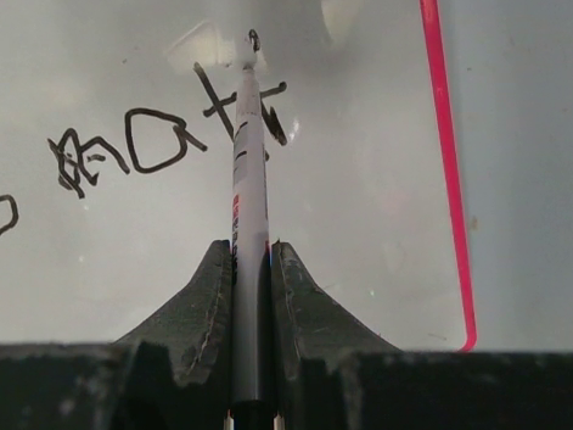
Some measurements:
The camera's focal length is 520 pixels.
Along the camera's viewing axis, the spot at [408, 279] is 11 in out.
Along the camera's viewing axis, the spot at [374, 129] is 8 in out.
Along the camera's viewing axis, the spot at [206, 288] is 4 in out.
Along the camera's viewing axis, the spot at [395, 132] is 9 in out.
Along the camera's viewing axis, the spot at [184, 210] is 9 in out.
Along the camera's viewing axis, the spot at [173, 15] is 7 in out.
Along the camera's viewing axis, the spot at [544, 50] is 14 in out.
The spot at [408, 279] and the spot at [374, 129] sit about 4 in from each other.
